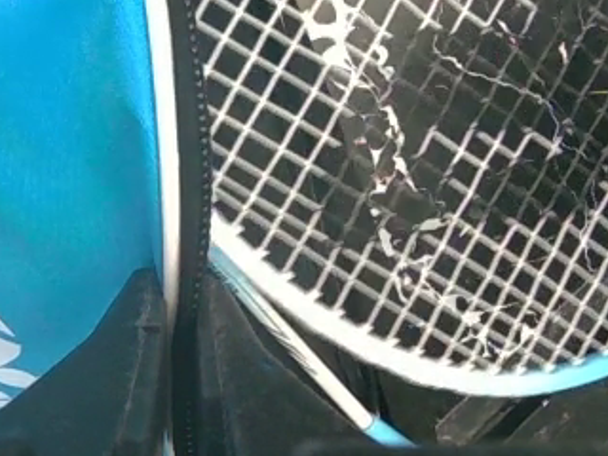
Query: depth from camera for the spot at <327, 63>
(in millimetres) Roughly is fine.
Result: about 296 millimeters
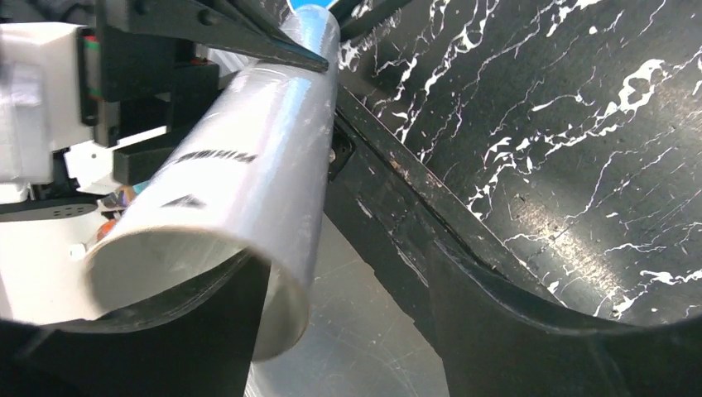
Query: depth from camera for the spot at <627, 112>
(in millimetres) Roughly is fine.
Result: about 302 millimeters
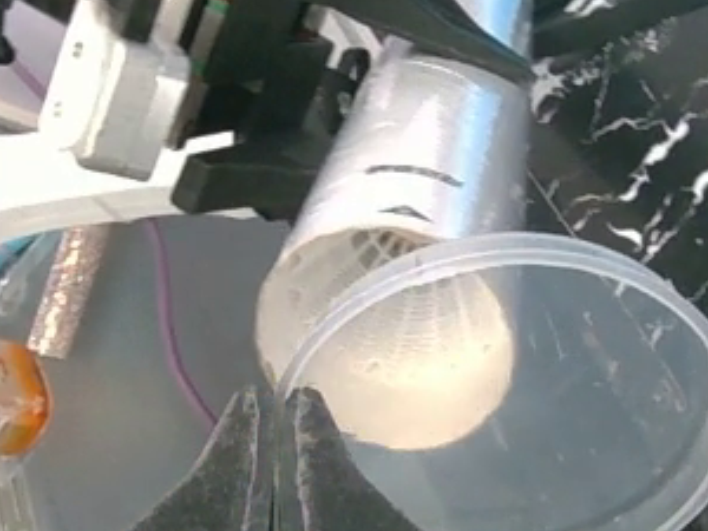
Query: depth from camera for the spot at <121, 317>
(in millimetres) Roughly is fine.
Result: about 858 millimeters
